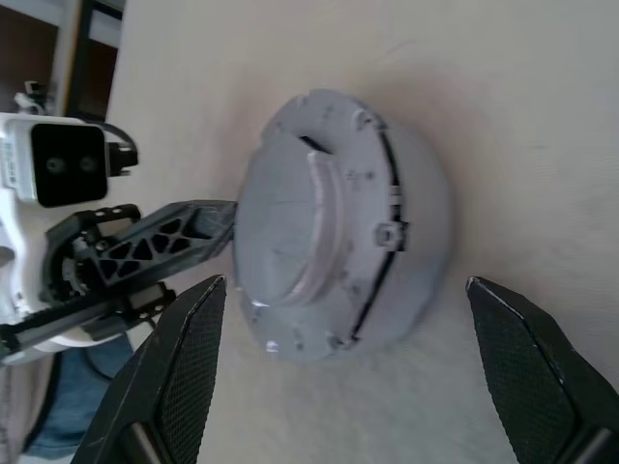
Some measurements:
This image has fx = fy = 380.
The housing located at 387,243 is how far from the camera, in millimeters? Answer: Around 92 millimeters.
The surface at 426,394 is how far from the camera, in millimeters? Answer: Around 111 millimeters.
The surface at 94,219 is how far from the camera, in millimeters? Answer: Around 174 millimeters.
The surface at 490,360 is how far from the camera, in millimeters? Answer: Around 87 millimeters.
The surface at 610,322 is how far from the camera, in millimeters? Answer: Around 85 millimeters.
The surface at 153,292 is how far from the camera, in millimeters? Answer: Around 172 millimeters.
